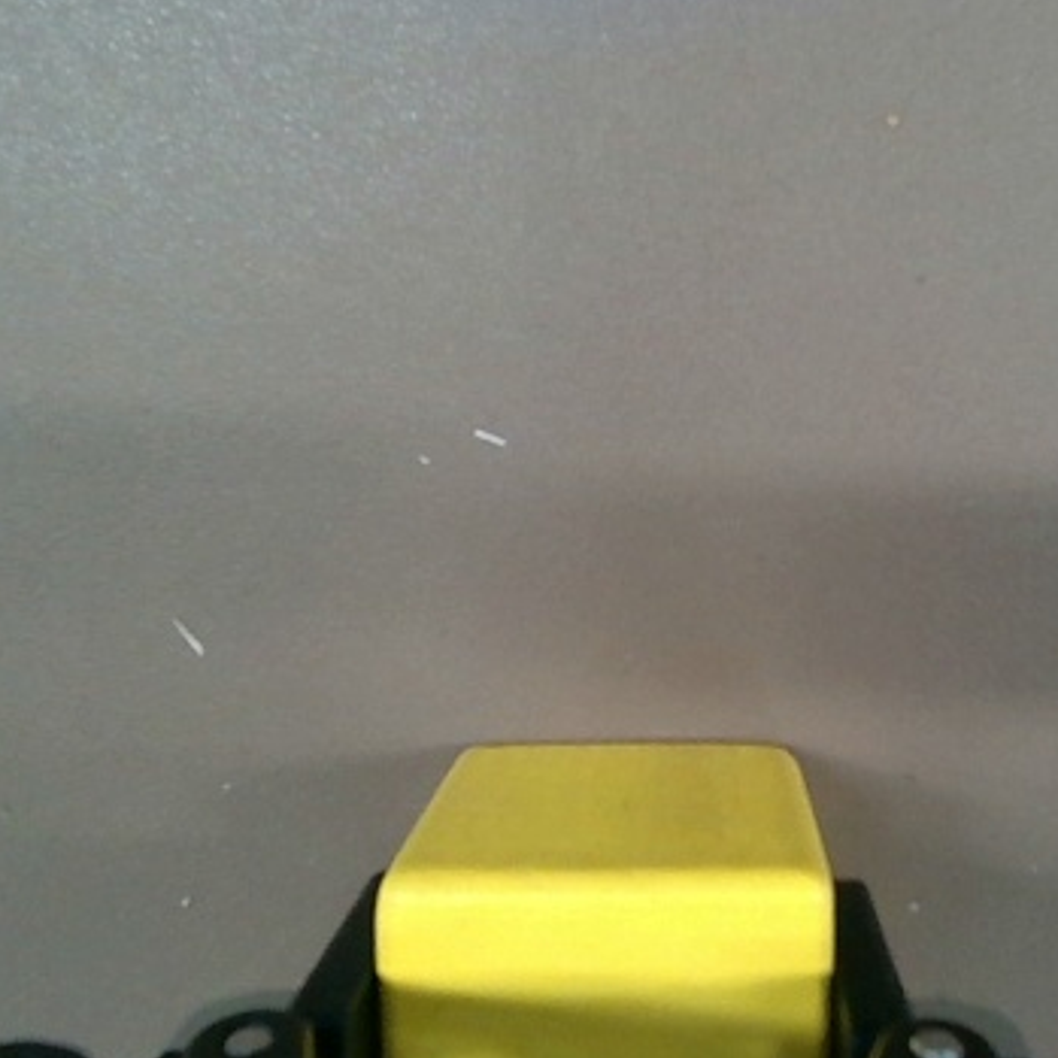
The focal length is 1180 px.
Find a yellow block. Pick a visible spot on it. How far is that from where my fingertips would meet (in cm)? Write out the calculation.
Where the fingertips would meet: at (627, 944), depth ≈ 16.4 cm
Yellow block: at (607, 914), depth ≈ 12.9 cm
Ahead = object depth − fingertip depth = 12.9 − 16.4 = -3.5 cm
Right of the fingertips ≈ 0.0 cm
Down from the fingertips ≈ -1.6 cm
Total distance = √(ahead² + right² + down²) = √((-3.5)² + 0.0² + (-1.6)²) = 3.8 cm
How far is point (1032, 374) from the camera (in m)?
0.160
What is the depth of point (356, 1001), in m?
0.127
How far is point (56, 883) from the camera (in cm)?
17.8
